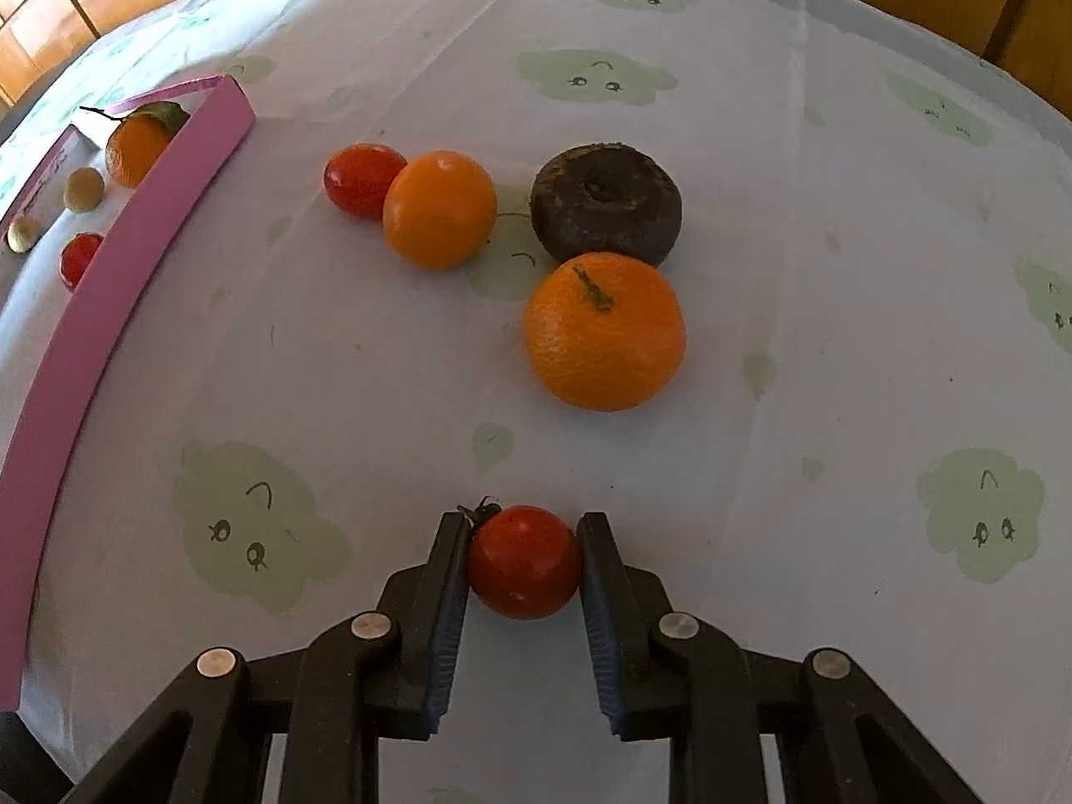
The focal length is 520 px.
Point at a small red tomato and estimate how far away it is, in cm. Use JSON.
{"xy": [526, 552], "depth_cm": 10.7}
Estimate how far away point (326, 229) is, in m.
0.17
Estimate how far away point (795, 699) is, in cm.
6.3
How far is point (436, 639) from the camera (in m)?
0.08
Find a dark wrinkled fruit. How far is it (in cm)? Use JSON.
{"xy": [600, 197], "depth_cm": 13.7}
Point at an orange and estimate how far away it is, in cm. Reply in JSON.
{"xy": [605, 333], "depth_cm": 11.2}
